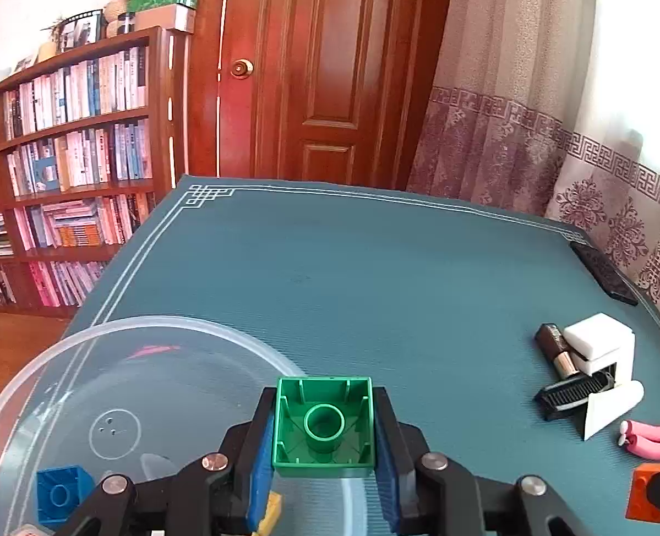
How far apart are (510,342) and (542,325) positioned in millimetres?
38

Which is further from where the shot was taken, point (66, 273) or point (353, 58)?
point (66, 273)

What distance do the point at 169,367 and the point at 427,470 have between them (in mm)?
178

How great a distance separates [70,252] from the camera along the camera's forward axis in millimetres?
1070

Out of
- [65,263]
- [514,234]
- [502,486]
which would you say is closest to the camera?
[502,486]

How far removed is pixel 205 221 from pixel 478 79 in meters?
0.65

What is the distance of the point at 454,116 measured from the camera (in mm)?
697

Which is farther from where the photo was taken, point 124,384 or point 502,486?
point 124,384

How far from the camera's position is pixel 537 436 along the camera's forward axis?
0.19 meters

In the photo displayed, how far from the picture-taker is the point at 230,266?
318 millimetres

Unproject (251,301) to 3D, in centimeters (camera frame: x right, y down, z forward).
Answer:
(-6.6, 2.8, 27.7)

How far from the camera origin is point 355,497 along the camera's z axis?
0.398 feet

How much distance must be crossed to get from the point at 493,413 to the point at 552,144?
0.62 m

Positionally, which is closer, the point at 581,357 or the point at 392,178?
the point at 581,357

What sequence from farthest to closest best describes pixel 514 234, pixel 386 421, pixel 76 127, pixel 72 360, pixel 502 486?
pixel 76 127 → pixel 514 234 → pixel 72 360 → pixel 386 421 → pixel 502 486

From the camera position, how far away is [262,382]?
0.18 meters

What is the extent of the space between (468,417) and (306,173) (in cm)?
107.4

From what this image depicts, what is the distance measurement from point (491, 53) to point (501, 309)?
0.61m

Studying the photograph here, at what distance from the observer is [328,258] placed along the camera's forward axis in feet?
1.13

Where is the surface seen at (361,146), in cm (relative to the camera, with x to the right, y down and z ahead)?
(11.2, -43.0, 113.7)

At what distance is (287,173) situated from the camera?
45.74 inches

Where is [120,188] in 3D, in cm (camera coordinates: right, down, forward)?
(-70.6, -29.4, 97.7)

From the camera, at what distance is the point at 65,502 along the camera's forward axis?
0.10m
